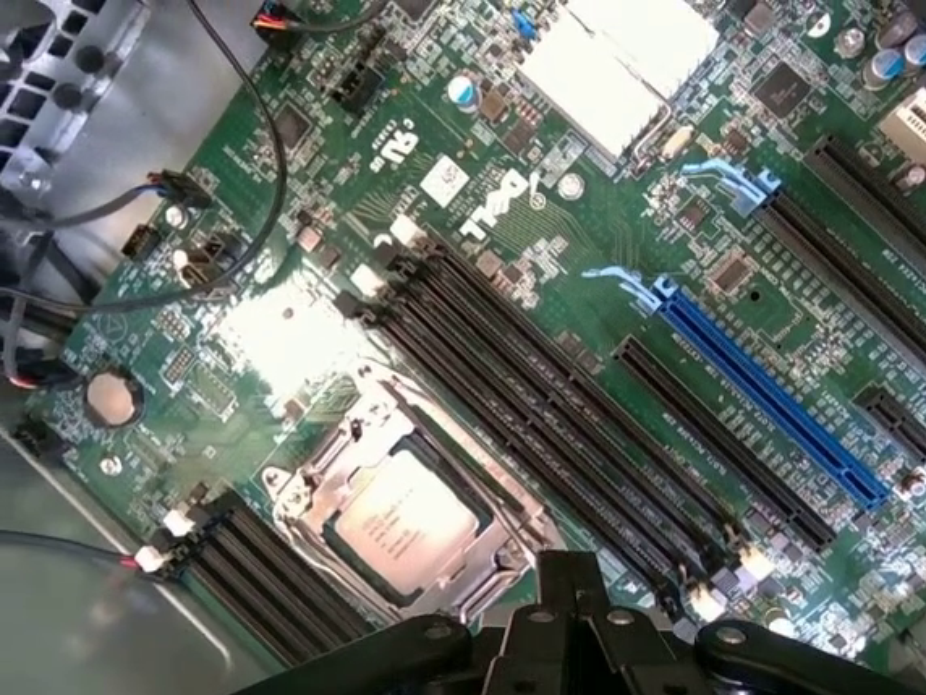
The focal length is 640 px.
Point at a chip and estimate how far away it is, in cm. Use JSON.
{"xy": [782, 89], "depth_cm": 18.7}
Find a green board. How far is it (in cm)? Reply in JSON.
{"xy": [220, 368], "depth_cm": 23.5}
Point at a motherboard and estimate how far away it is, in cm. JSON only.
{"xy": [671, 266], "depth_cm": 20.1}
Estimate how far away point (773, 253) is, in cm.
19.5
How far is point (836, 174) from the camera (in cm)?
18.1
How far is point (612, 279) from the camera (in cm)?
20.4
